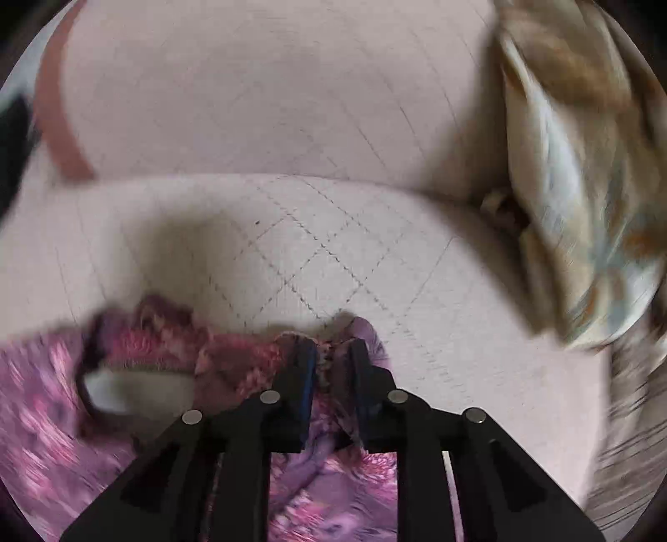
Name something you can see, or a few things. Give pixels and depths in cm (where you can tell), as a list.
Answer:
- purple floral garment [325,479]: 9.5 cm
- quilted beige sofa seat [333,259]: 16.5 cm
- striped cushion [625,437]

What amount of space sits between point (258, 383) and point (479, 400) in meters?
0.157

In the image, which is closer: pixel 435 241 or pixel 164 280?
pixel 164 280

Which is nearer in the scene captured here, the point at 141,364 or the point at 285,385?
the point at 285,385

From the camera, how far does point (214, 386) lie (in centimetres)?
10.6

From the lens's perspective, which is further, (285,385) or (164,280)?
(164,280)

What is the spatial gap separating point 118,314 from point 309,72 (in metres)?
0.184

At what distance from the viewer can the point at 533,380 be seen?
16.9 centimetres

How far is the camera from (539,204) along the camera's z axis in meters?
0.128

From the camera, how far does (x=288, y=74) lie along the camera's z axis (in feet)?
0.372

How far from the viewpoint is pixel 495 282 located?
19.2cm

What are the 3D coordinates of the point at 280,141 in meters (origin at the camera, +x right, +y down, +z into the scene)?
(-0.033, -0.091, 0.151)

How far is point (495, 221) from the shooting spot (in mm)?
205

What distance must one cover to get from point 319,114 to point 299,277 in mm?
105

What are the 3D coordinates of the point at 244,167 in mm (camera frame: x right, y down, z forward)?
(-62, -79, 163)

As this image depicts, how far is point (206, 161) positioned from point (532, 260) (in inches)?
10.62

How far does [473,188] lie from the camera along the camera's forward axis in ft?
0.635

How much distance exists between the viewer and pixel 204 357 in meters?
0.112
